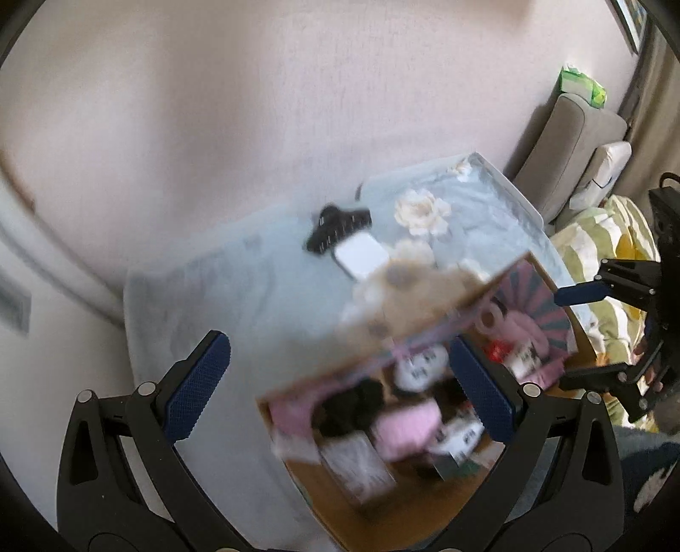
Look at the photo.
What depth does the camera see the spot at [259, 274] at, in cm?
Around 32.8 centimetres
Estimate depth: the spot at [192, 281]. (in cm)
Around 31.5 centimetres
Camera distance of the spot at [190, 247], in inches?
Around 12.0 inches
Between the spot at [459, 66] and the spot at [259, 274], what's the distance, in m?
Around 0.384 metres
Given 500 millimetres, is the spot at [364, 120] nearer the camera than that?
Yes
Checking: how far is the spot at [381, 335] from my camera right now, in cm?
Around 29.4 centimetres
